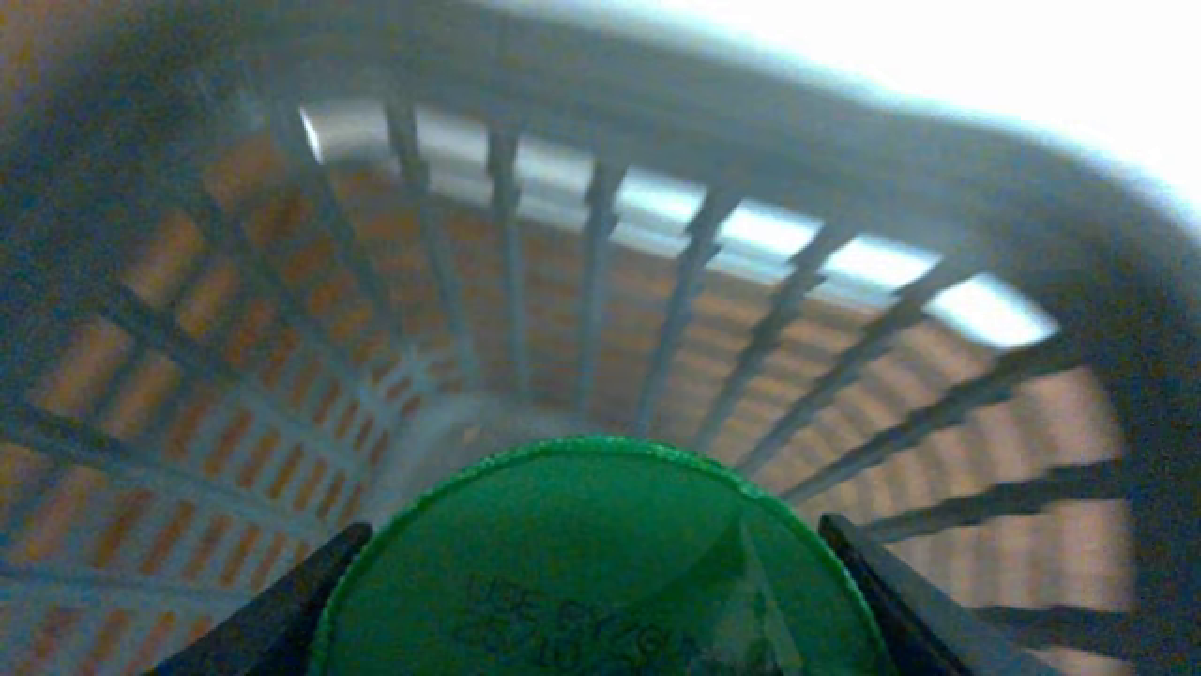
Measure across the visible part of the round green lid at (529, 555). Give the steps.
True span ~ 5.6 cm
Endpoints: (357, 555), (836, 555)
Apparent span = 836 - 357 = 479 px
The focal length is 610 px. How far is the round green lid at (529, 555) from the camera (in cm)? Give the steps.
Depth = focal length * true span / apparent span = 610 * 5.6 / 479 = 7.1 cm
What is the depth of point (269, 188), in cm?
20.3
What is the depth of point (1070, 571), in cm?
15.2
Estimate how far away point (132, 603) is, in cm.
19.6
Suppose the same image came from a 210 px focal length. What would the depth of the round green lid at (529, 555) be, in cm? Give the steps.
Depth = focal length * true span / apparent span = 210 * 5.6 / 479 = 2.5 cm
